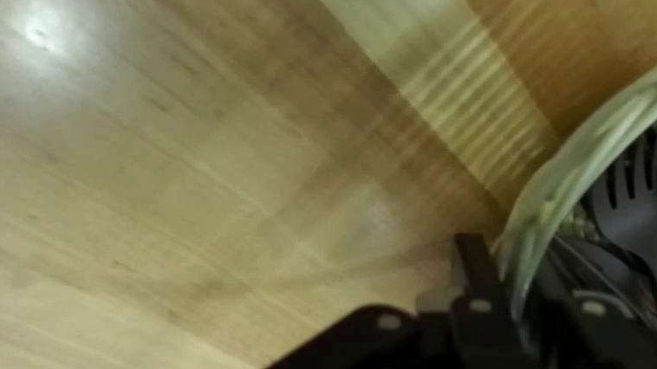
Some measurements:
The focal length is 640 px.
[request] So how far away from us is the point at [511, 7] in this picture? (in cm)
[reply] 15.8 centimetres.
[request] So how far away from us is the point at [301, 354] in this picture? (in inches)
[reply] 4.3 inches.
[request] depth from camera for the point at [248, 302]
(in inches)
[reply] 8.5 inches.
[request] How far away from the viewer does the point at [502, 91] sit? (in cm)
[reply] 17.5 centimetres.
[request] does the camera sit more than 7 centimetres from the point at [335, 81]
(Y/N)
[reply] Y.
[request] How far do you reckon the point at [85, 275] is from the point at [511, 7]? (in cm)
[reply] 14.3 centimetres.
